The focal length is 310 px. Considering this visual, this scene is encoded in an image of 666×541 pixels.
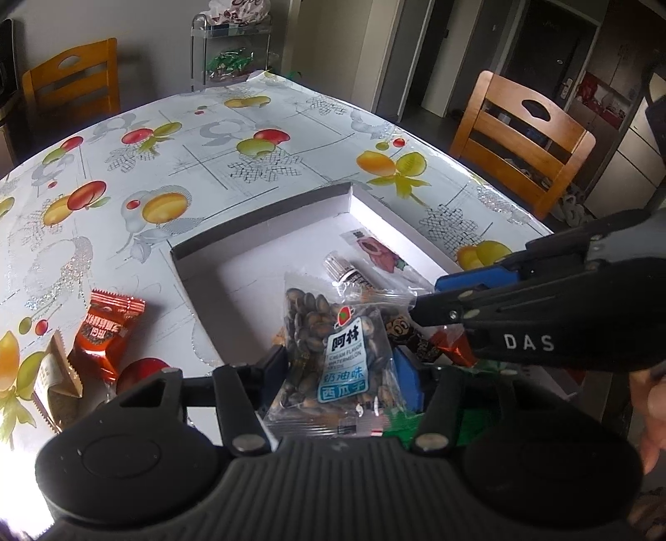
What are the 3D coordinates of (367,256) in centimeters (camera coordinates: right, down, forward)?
(2.8, -2.1, 29.4)

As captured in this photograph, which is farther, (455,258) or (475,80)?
(475,80)

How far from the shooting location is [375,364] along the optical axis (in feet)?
0.46

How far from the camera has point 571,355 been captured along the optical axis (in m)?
0.07

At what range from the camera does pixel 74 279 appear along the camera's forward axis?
220mm

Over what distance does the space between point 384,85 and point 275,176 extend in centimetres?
226.4

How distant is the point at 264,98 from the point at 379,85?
1.97 m

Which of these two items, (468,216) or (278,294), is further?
(468,216)

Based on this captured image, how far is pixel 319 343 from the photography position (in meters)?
0.16

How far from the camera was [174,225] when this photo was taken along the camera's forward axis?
0.929 ft

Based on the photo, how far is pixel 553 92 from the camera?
8.314 ft

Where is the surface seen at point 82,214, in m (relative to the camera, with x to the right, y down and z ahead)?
(-0.306, -0.076, 0.270)

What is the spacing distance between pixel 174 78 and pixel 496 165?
1.42 meters

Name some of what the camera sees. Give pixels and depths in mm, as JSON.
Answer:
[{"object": "seed packet", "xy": [333, 354], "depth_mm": 153}, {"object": "box", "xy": [266, 220], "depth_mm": 272}, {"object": "dark door", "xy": [541, 54], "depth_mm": 2364}]

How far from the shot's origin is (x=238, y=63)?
3.653 feet

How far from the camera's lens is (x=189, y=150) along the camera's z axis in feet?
1.24

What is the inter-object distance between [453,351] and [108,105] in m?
1.42

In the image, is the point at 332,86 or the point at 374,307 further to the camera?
the point at 332,86
